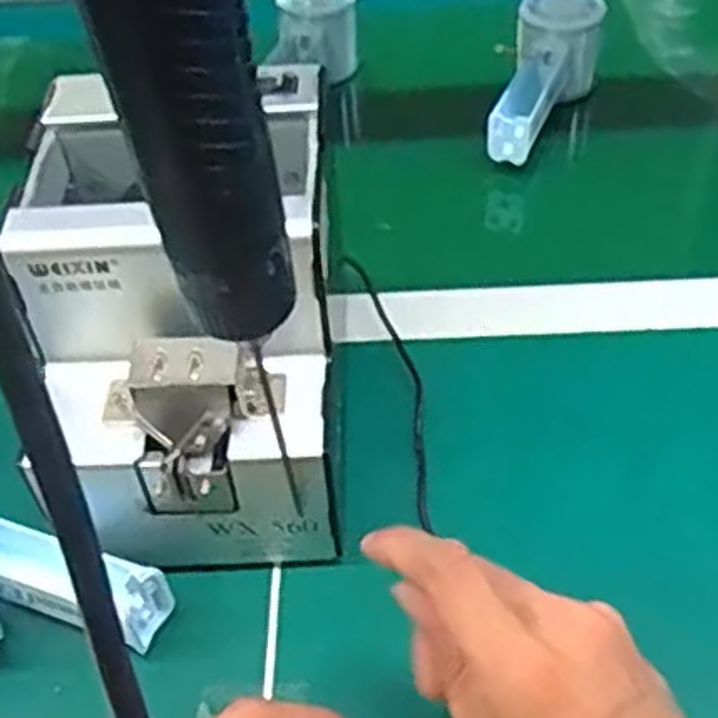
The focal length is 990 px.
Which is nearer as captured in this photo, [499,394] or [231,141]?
[231,141]

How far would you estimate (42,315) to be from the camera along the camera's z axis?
16.20 inches

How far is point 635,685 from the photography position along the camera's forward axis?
309 millimetres

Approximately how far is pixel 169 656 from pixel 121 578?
0.183ft

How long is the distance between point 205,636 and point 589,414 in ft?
0.721

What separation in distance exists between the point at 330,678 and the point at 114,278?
0.190 meters

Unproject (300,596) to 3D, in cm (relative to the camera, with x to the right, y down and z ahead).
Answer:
(-2.7, 10.9, 44.3)

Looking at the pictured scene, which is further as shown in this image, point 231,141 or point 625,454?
point 625,454

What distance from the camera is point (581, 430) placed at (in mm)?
494

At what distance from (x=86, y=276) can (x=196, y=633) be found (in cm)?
16.1

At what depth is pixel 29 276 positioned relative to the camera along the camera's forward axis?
0.395 m

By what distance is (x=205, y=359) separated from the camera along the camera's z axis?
39.6 centimetres

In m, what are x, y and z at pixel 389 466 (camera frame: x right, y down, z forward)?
(0.015, 0.053, 0.476)

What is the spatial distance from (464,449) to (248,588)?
0.414 ft

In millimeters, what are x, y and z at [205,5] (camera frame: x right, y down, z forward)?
(-31, -71, 213)

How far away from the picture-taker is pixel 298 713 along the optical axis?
1.168ft

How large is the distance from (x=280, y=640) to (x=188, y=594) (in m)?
0.047

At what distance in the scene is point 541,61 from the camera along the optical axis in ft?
2.308

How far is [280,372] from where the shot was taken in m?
0.418

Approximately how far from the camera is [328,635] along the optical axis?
17.16 inches
